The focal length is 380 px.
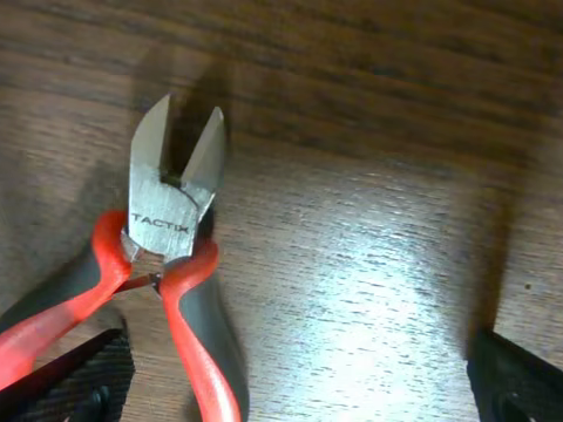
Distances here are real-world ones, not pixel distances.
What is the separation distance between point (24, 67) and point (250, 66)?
40 mm

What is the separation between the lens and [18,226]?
3.34 inches

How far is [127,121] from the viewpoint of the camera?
7.1 centimetres

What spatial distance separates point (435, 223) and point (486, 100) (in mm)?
26

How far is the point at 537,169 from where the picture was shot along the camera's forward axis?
70 mm

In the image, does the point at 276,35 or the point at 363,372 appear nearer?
the point at 276,35

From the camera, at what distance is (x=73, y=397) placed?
74mm

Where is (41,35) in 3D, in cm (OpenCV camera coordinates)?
(-4.0, -2.9, 6.5)

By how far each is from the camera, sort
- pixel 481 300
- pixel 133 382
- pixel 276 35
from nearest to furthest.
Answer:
pixel 276 35 < pixel 481 300 < pixel 133 382

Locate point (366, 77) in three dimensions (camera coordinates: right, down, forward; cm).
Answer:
(1.5, -2.3, 6.4)

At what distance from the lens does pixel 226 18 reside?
0.201ft

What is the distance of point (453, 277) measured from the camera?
8.4 centimetres

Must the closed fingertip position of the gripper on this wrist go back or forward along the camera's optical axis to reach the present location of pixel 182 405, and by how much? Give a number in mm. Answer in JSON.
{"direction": "forward", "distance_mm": 19}

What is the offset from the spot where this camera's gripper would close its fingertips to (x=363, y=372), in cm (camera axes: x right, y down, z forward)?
(1.9, 0.9, 0.7)

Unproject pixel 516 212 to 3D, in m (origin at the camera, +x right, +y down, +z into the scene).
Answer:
(0.048, 0.000, 0.075)

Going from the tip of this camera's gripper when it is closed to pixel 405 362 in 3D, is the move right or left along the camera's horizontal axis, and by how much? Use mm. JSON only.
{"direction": "right", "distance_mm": 29}

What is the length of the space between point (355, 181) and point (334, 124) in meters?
0.012

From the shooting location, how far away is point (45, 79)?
0.068 m

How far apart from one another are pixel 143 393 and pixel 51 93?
3.38 inches

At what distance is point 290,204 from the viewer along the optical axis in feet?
0.255

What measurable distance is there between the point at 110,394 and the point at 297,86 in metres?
0.079

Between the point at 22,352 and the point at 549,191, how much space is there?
0.385ft

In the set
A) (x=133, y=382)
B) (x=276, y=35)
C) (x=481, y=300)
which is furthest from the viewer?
(x=133, y=382)

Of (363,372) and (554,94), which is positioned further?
(363,372)

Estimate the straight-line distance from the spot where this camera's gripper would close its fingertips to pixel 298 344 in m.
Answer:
0.003

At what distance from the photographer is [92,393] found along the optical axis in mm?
80

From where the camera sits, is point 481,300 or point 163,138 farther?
point 481,300
